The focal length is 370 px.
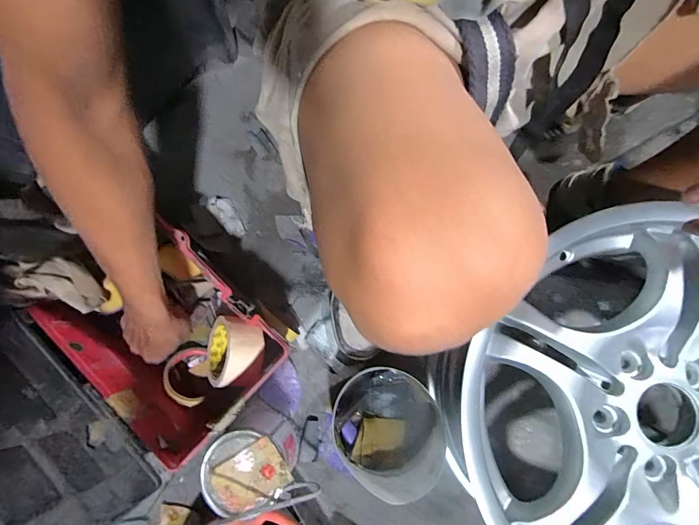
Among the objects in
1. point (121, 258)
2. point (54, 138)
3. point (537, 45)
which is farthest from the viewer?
point (121, 258)

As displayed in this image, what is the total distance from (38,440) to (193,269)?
0.895ft

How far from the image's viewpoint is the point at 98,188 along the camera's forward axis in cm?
29.7

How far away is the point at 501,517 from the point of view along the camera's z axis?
1.220 ft

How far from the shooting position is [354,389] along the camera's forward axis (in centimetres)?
53.3

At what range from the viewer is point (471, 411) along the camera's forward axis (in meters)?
0.39

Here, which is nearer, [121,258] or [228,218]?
[121,258]

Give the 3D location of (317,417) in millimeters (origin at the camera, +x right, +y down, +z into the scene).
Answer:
(-51, 248, 578)

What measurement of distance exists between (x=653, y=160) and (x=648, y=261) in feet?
0.49

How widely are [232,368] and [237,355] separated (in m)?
0.02

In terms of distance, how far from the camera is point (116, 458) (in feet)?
1.35

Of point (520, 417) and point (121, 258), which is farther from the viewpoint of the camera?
point (520, 417)

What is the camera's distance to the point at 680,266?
16.50 inches

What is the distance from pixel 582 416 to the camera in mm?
393

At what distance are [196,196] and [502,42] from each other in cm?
55.8

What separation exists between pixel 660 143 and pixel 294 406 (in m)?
0.80

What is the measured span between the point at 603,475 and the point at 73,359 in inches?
24.79

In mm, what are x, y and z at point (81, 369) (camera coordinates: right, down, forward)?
(-332, 133, 450)

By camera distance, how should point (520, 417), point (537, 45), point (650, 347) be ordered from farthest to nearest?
point (520, 417), point (650, 347), point (537, 45)

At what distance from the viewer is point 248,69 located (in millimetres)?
711

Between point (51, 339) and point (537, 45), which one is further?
point (51, 339)

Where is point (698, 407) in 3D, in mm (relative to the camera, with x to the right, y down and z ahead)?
(400, 166, 417)

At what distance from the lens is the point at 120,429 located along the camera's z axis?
428mm
